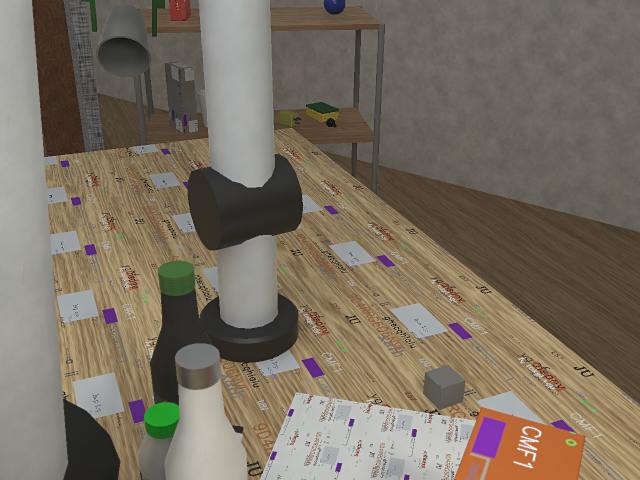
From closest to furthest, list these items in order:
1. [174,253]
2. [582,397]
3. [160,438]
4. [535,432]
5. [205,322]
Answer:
[535,432], [160,438], [582,397], [205,322], [174,253]

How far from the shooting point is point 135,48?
1112 mm

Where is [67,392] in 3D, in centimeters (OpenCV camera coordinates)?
(-28.7, 17.3, 80.7)

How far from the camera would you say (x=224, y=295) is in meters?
0.856

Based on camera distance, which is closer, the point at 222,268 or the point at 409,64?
the point at 222,268

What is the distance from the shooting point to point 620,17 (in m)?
2.478

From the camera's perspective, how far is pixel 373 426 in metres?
0.762

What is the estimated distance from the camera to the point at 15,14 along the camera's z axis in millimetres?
305

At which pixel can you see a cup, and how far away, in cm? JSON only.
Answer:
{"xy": [121, 49], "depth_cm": 111.0}

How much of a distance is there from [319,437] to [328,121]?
4.183 feet

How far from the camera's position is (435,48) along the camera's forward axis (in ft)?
9.644

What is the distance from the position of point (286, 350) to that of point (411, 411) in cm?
17.7

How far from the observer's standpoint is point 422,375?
2.763ft

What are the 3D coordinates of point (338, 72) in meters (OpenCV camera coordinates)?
(0.085, -0.771, 3.273)

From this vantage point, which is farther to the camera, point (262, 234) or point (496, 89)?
point (496, 89)

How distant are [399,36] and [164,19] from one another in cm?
150.1

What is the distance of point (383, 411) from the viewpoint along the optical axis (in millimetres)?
783

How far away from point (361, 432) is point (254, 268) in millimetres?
223
